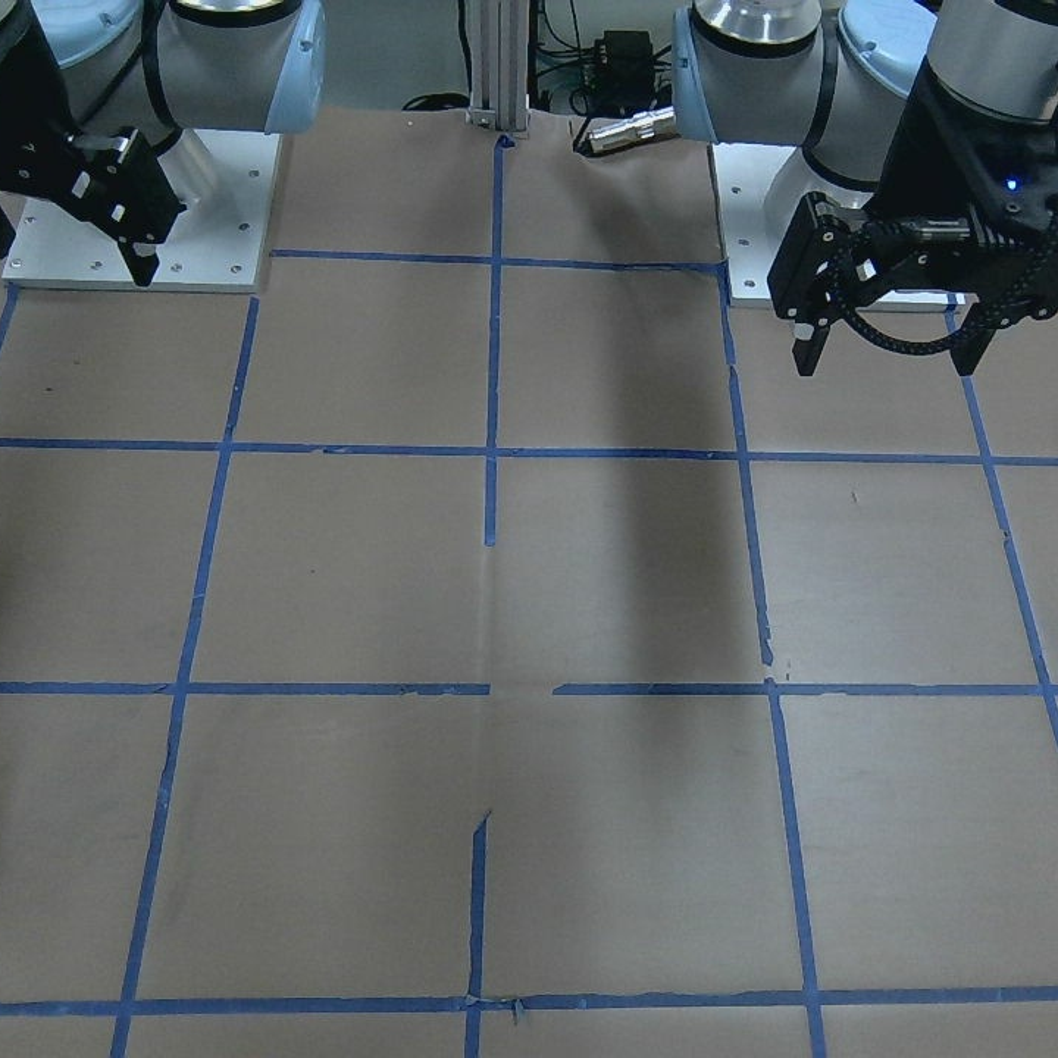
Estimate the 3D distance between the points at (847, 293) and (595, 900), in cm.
49.0
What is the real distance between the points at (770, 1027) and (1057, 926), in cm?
23.6
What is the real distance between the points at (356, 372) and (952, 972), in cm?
73.7
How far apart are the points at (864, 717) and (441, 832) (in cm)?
36.0
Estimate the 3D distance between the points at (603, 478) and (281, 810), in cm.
40.4
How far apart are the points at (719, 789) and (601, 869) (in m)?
0.115
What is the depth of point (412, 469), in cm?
95.5
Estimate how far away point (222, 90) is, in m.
0.920
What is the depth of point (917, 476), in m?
0.983
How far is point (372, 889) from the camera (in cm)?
77.1
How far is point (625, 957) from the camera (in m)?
0.754
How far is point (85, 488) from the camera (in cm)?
93.3
